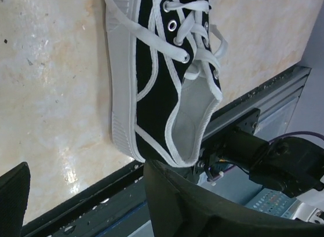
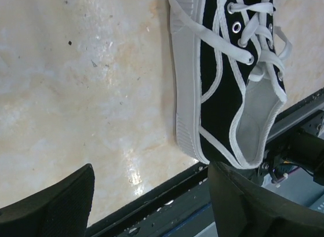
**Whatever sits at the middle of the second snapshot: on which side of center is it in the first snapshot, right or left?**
Left.

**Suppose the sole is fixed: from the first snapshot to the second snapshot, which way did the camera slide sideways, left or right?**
Left.

